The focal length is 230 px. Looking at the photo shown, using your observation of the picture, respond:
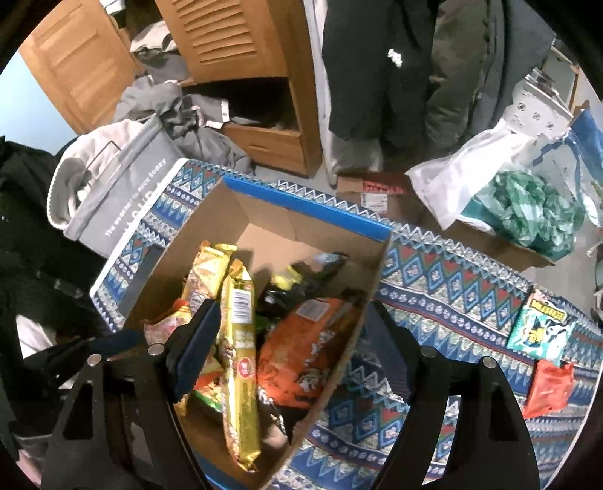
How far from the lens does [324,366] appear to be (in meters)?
0.19

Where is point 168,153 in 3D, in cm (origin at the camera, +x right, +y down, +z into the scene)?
(-29.8, -21.8, 47.6)

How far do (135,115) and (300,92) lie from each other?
521mm

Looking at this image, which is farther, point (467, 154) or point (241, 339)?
point (467, 154)

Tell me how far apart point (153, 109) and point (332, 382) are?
82.5 centimetres

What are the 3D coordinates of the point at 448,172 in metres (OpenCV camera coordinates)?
(0.281, -0.127, 0.334)

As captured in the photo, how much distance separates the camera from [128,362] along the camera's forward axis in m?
0.06

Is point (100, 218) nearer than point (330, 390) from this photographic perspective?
No

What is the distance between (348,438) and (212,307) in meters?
0.24

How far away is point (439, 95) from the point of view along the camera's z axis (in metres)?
0.27

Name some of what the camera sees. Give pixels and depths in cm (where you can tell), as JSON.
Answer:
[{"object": "teal packet", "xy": [539, 328]}, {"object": "small orange packet", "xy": [550, 388]}, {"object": "gold packet", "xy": [241, 354], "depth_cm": 19.3}]

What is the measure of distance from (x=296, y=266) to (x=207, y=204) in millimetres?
138

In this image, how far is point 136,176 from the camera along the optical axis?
1.397 feet

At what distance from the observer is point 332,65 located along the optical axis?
34.8 centimetres

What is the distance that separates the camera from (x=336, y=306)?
8.00 inches

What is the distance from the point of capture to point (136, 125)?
419mm

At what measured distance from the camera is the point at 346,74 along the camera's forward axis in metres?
0.34

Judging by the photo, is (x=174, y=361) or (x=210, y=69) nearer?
(x=174, y=361)
